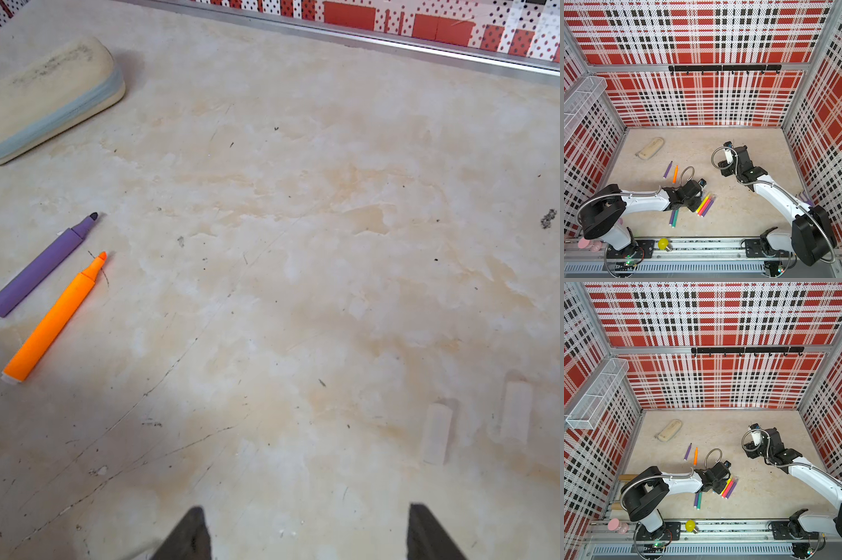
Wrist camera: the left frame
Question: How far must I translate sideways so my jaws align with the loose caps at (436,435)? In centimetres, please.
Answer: 8.5 cm right.

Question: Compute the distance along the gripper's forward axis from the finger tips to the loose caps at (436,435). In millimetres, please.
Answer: About 133 mm.

